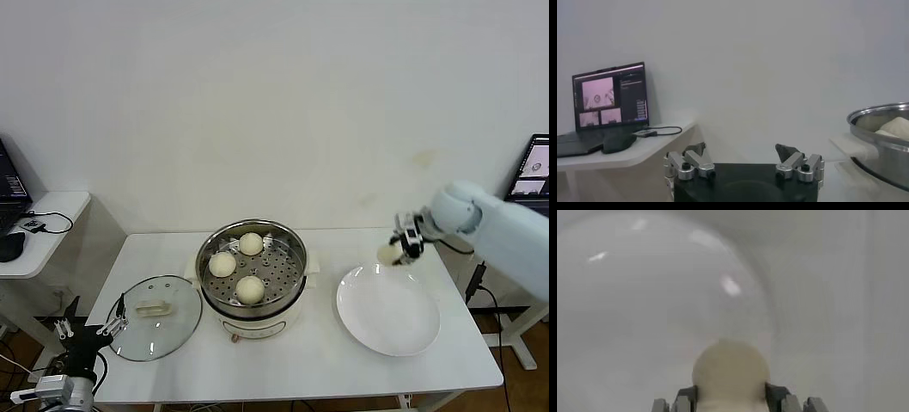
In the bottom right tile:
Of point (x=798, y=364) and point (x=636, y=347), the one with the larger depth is point (x=798, y=364).
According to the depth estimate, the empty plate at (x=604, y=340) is 30.9 centimeters from the camera.
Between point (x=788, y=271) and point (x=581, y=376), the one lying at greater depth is point (x=788, y=271).
